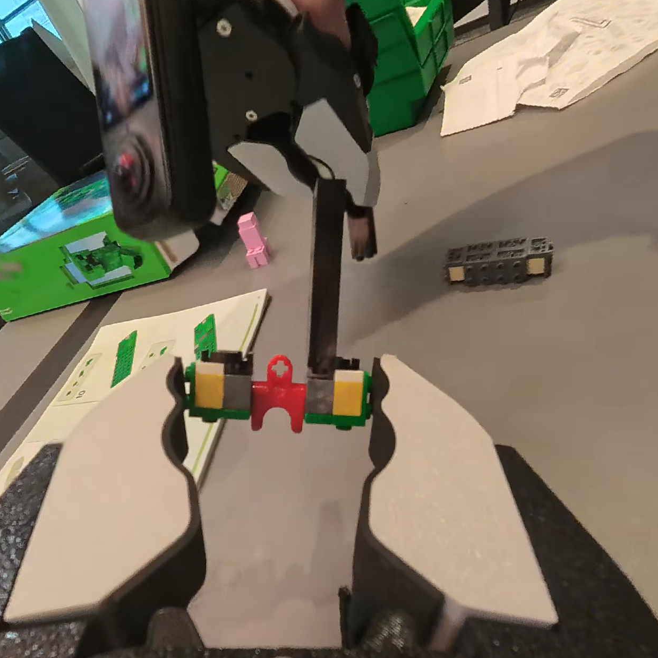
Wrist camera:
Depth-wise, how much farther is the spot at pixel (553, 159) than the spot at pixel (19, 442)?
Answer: 6.4 centimetres.
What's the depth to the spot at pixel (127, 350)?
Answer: 34.1 centimetres.
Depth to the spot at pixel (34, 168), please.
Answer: 302.2 centimetres.
